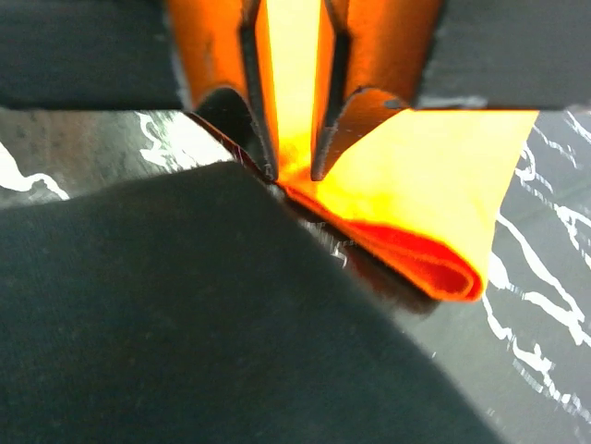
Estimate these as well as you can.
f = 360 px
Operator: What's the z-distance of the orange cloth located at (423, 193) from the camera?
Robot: 164 mm
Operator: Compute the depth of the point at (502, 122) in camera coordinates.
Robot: 209 mm
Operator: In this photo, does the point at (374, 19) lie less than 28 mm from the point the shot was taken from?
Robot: No
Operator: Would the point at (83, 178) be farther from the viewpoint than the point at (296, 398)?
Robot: Yes
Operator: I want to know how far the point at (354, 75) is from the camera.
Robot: 72 mm
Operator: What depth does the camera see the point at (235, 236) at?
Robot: 92 mm
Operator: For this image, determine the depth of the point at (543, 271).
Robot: 179 mm
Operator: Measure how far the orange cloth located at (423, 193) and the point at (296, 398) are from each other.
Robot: 121 mm
